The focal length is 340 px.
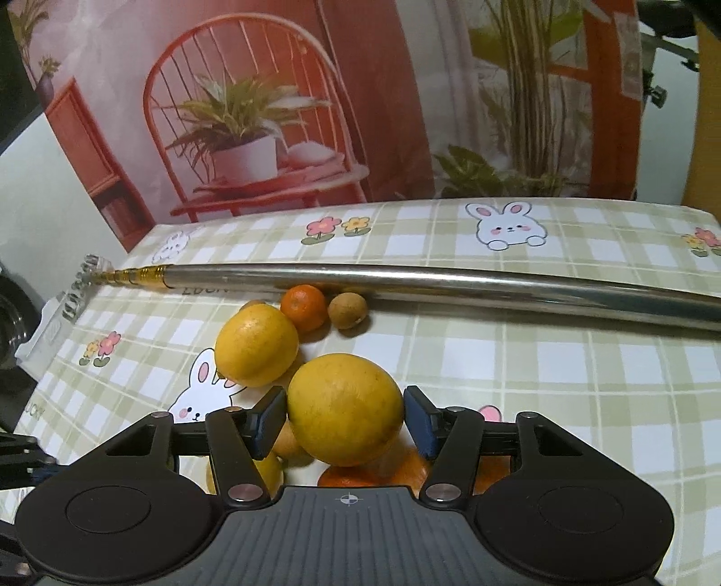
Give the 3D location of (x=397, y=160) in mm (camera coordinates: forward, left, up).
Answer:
(532, -88, 266)

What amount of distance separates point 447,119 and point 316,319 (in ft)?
1.34

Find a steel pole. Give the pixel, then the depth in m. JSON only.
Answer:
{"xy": [406, 277], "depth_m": 0.247}

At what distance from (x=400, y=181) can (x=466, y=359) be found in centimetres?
43.6

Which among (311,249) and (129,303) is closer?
(311,249)

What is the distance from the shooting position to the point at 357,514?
0.174 feet

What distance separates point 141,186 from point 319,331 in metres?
0.68

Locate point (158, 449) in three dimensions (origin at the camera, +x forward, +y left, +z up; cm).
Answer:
(6.7, 4.5, -3.2)

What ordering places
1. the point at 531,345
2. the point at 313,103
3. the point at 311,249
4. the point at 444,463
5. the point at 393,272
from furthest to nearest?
the point at 313,103 → the point at 311,249 → the point at 393,272 → the point at 531,345 → the point at 444,463

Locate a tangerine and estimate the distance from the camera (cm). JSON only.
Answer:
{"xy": [303, 307], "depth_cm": 25.5}

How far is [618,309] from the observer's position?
181mm

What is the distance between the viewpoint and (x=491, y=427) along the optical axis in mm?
90

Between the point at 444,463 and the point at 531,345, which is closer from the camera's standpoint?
the point at 444,463

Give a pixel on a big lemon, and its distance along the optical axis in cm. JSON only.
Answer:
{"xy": [346, 409], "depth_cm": 12.3}

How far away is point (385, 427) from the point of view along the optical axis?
12.6 cm

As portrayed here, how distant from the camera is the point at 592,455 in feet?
0.19

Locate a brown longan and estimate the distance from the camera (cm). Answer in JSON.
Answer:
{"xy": [347, 310], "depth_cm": 25.1}

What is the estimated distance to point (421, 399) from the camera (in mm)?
121

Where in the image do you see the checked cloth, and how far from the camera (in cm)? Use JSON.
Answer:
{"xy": [563, 361], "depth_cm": 19.1}

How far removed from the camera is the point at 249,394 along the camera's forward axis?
0.25m

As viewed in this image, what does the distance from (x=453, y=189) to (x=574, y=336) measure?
0.42 meters

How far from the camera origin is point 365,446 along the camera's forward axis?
0.404 ft
